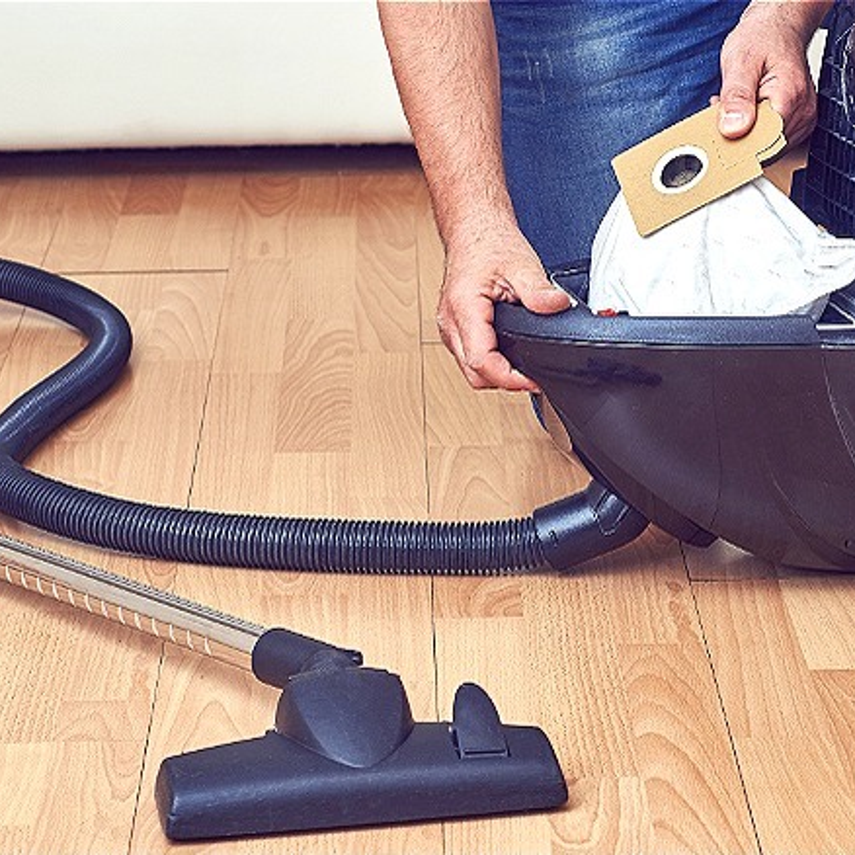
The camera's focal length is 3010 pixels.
Q: Quick check: width of the hose end connector?
A: 0.05 m
Q: In the real world, how long is the floor nozzle?
A: 0.26 m
Q: What size is the cardboard bag collar along its longest edge?
A: 0.12 m
